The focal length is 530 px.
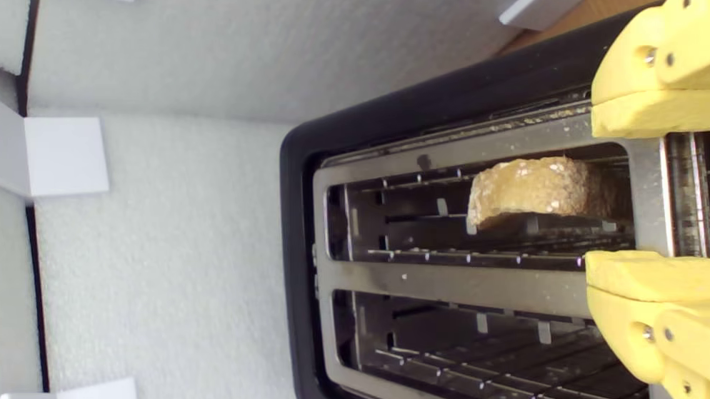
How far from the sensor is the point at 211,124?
558 millimetres

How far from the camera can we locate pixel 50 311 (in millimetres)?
394

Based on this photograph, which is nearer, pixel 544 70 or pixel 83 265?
pixel 544 70

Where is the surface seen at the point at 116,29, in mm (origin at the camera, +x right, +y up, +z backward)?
(-194, 138, -416)

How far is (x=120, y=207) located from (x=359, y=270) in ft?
0.803

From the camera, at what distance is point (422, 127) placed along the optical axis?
31.9 cm

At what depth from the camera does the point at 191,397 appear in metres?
0.412

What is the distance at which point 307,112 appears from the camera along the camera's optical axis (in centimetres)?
60.4

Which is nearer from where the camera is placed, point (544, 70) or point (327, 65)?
point (544, 70)

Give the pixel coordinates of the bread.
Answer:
(532,190)

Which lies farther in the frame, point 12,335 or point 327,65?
point 327,65

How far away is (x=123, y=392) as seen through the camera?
38.6 cm

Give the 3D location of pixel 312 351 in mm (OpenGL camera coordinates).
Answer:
(-32, -114, -395)

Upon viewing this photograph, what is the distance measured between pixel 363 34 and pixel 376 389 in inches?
12.66

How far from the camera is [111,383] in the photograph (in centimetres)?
38.5

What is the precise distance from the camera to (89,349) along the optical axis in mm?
393

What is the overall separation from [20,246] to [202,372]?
0.175 metres

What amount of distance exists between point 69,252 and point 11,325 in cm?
8.0

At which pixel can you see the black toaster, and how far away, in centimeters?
[300, 231], 40.7 centimeters
